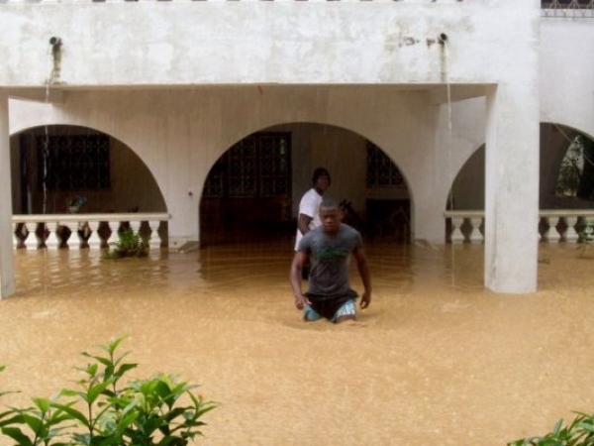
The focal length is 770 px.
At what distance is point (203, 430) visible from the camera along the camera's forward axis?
15.5 ft

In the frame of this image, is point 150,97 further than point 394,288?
Yes

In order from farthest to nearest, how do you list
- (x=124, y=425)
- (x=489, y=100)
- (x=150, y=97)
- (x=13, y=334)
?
(x=150, y=97) → (x=489, y=100) → (x=13, y=334) → (x=124, y=425)

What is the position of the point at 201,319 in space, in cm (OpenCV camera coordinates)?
(-95, 96, 762)

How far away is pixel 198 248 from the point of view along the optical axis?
12797 millimetres

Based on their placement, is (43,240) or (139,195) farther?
(139,195)

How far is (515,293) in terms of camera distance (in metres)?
8.73

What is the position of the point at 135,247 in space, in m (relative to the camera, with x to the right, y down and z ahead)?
(-2.54, 0.38, 12.02)

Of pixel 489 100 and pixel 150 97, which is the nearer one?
pixel 489 100

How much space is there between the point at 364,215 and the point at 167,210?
16.5 ft

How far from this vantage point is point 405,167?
42.3 ft

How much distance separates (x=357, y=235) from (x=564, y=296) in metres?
2.82

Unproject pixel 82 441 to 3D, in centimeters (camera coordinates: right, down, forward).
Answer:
(-76, 78, 273)

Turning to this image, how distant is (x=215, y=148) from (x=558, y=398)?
8549 millimetres

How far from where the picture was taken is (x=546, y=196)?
643 inches

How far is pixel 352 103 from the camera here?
1280 centimetres

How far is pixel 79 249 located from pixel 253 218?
5020 millimetres

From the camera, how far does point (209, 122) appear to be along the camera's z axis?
41.9 ft

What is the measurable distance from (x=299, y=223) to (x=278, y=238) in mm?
5848

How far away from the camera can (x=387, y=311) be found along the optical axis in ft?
25.9

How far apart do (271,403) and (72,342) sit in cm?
249

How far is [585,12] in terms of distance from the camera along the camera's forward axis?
1252 cm

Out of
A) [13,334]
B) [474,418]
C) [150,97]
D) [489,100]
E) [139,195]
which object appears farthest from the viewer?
[139,195]
